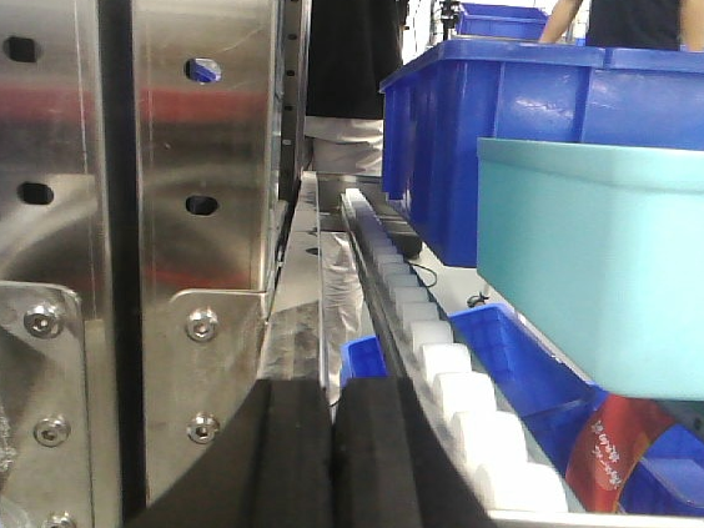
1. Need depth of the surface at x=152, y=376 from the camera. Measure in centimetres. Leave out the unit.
25.6
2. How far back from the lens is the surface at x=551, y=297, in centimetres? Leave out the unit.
33.8
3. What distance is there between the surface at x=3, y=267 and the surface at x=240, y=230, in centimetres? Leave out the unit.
8.7
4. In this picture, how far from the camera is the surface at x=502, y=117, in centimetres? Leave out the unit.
46.1
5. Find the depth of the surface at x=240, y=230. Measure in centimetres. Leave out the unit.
24.0
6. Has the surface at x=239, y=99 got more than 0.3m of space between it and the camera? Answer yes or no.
No.
